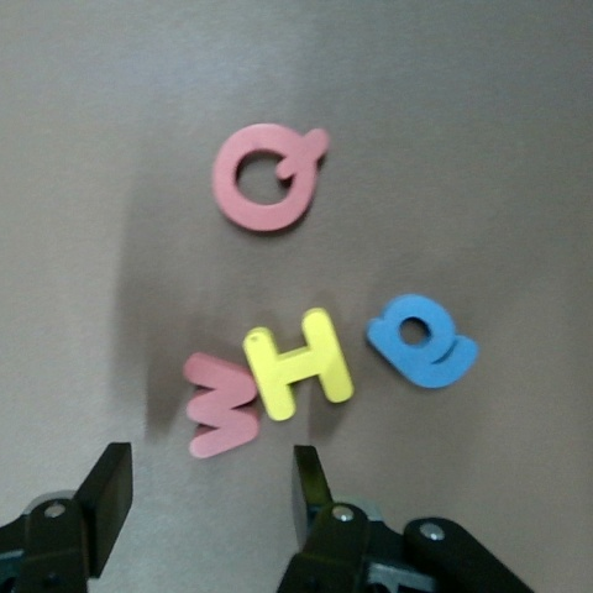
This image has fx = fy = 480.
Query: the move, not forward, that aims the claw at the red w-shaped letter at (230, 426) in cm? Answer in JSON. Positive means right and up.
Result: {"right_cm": 0.7, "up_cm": 1.9}
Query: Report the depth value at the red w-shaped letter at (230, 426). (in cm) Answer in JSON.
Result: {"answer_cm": 16.5}
